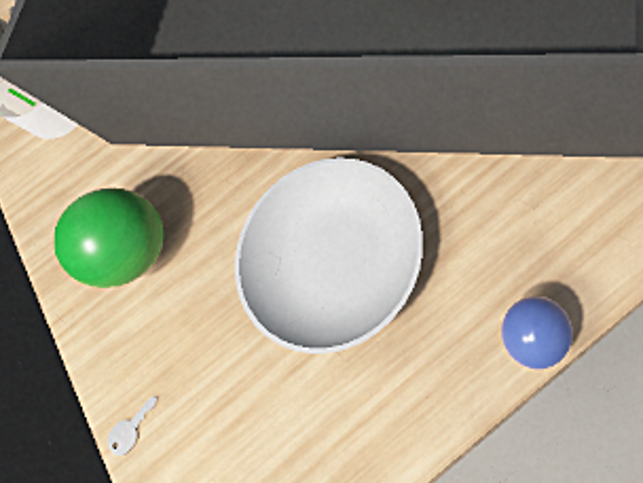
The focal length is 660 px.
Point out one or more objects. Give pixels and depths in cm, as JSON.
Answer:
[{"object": "key", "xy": [130, 431], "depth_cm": 46.9}, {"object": "bowl", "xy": [328, 255], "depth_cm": 44.9}, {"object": "ball", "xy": [536, 333], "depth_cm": 35.3}]

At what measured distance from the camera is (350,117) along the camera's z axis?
1.350ft

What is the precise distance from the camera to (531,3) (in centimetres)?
44.3

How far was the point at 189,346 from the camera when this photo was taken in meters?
0.474

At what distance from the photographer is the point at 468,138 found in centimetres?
41.0
